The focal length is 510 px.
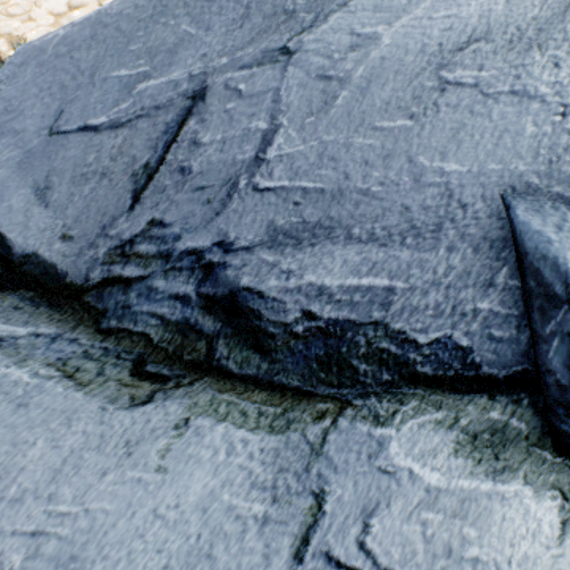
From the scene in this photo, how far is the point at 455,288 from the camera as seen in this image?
199 cm

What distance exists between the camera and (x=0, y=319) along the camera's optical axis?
247cm

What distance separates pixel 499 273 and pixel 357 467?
2.98ft

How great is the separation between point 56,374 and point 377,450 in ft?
4.38

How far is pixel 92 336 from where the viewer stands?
7.97 ft

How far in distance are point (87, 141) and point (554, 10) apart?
2.33 metres

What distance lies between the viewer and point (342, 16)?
2.28m

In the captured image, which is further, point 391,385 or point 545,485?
point 391,385

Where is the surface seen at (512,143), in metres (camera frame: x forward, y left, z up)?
(2.00, -0.95, 0.60)

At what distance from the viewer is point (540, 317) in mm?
1824

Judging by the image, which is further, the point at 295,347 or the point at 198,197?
the point at 198,197

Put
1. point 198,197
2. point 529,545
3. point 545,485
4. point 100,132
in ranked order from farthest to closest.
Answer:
point 100,132 → point 198,197 → point 545,485 → point 529,545

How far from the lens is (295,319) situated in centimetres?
211

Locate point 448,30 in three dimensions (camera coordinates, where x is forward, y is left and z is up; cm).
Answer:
(212, -74, 115)

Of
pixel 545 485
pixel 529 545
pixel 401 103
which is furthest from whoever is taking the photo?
pixel 401 103

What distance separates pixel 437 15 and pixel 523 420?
1.77m

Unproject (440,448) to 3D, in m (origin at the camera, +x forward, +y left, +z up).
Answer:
(1.89, -0.57, -0.58)

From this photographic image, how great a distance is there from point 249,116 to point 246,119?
0.02 metres

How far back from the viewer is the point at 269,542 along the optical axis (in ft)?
5.91

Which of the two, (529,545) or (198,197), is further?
(198,197)

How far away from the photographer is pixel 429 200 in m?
2.07

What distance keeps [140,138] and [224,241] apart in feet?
2.48

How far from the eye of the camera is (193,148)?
7.89 feet
